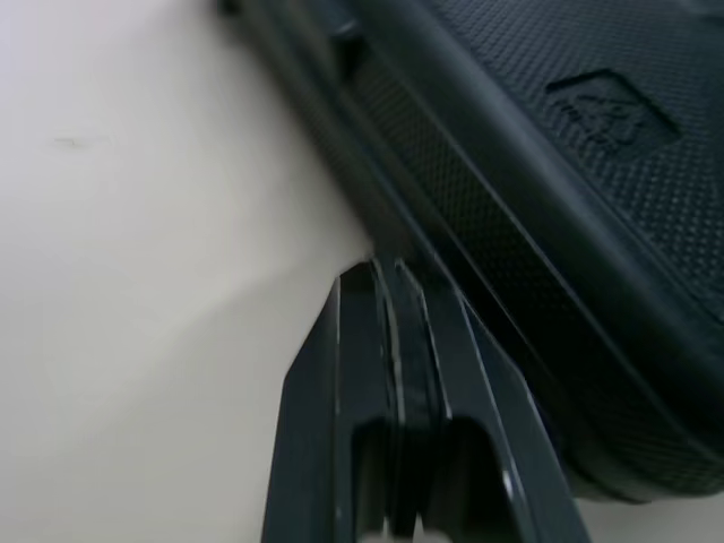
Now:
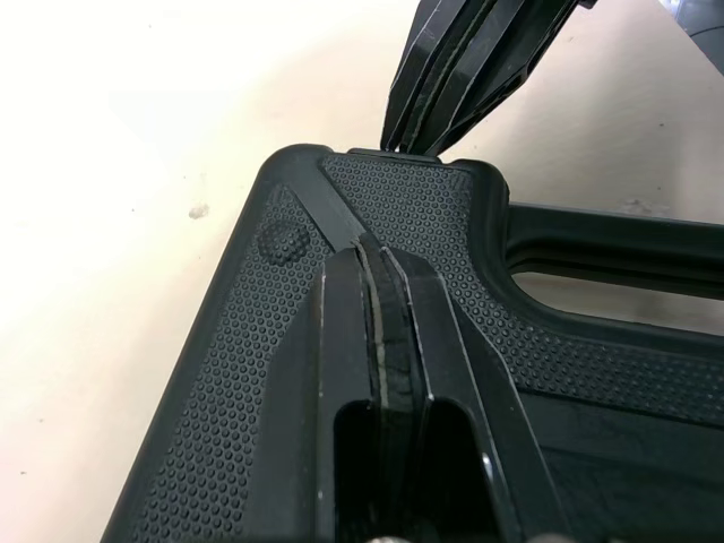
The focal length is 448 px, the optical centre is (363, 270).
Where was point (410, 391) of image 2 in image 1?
on the gripper
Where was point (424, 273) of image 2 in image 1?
on the gripper
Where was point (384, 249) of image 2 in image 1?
on the gripper
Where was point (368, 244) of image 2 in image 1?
on the gripper
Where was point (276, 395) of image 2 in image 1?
on the gripper
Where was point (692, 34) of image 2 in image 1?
out of view
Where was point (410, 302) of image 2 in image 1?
on the gripper
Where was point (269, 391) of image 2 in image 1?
on the gripper
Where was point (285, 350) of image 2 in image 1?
on the gripper
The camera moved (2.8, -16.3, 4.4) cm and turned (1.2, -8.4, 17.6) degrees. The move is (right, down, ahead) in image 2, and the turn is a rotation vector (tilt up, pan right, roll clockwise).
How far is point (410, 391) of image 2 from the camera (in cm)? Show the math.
Same point in image 1: it moves with the camera, so can't triangulate
Depth ≈ 5.9 cm
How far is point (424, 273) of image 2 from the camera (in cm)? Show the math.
Same point in image 1: it moves with the camera, so can't triangulate
Depth ≈ 7.7 cm
